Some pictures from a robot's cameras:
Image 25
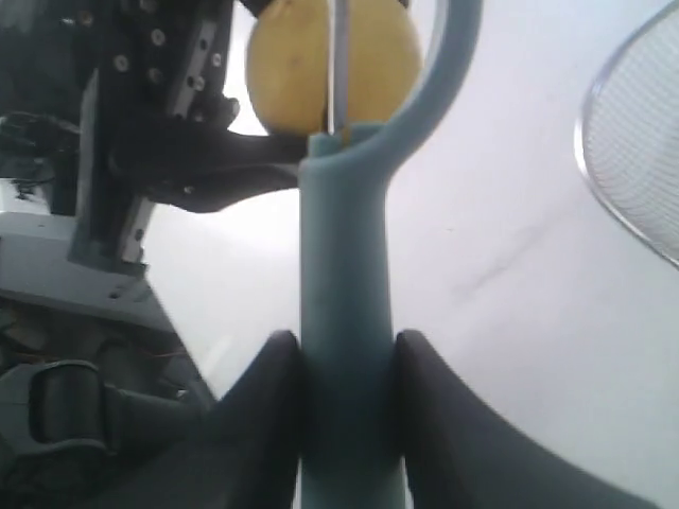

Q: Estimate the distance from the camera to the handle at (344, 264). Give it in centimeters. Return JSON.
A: {"value_cm": 10.1}
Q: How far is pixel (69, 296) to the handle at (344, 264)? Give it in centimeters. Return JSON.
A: {"value_cm": 139.9}
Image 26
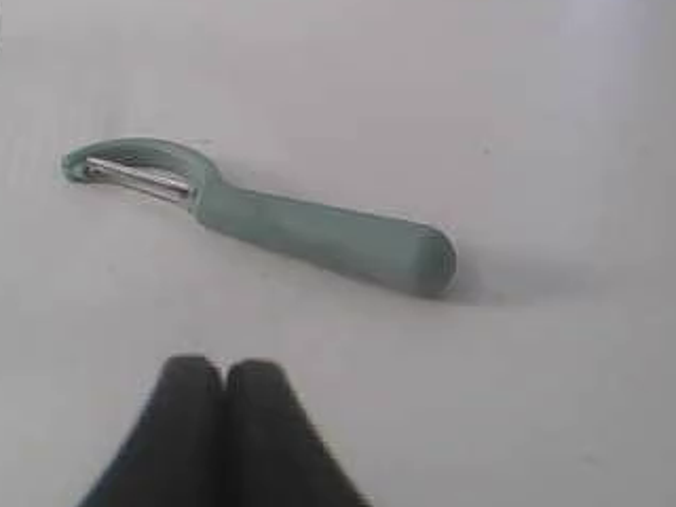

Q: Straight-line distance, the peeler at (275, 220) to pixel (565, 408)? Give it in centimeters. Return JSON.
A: {"value_cm": 11.5}
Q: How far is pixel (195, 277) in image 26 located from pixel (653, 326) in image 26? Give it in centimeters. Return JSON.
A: {"value_cm": 15.7}
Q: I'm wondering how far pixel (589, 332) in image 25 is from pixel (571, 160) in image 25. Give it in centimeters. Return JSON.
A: {"value_cm": 13.8}
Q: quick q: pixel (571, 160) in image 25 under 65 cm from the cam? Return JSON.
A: {"value": true}
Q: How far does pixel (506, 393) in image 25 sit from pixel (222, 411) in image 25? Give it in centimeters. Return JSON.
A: {"value_cm": 32.6}
